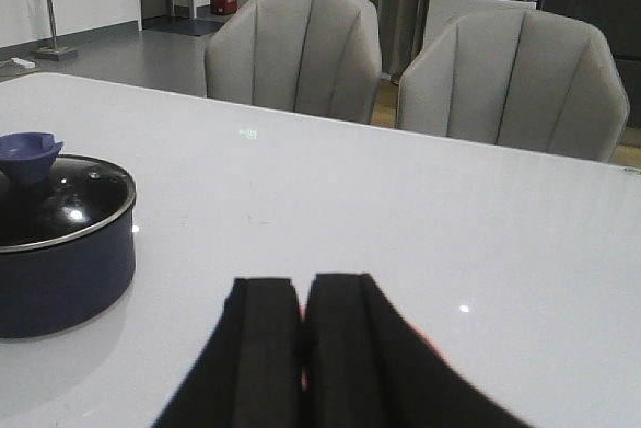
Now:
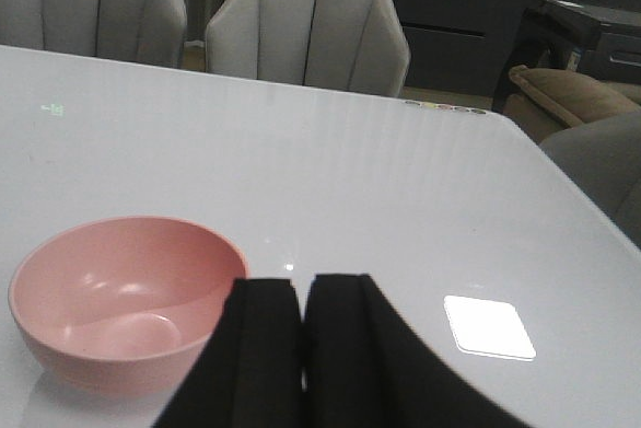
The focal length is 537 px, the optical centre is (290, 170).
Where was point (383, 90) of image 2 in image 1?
[592, 145]
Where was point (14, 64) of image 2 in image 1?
[234, 121]
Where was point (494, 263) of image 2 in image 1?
out of view
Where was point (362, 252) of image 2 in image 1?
[569, 360]
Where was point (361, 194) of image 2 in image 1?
[568, 287]
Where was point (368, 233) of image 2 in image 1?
[575, 337]
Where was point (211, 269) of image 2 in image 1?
hidden
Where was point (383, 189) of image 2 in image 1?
[594, 284]
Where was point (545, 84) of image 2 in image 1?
out of view
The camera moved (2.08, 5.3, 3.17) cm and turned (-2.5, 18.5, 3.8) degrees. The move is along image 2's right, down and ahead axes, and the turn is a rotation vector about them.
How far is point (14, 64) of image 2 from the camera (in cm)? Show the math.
Same point in image 1: (234, 121)
Lens distortion: small
Corrected for the turn = (234, 121) rotated by (2.5, -18.5, -3.8) degrees = (41, 102)
Parallax in y = 102 - 64 = 38 px
Pixels from centre = 102 - 170 = -68 px
Depth = (focal length * move down - pixels from centre * move ahead) / parallax = (537 * 5.3 - (-68) * 3.17) / 38 = (2846.1 - (-215.56)) / 38 = 3061.66 / 38 = 80.6 cm
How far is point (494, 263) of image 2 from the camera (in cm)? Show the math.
Same point in image 1: out of view, so can't triangulate
Depth by eye ~ 49.4 cm
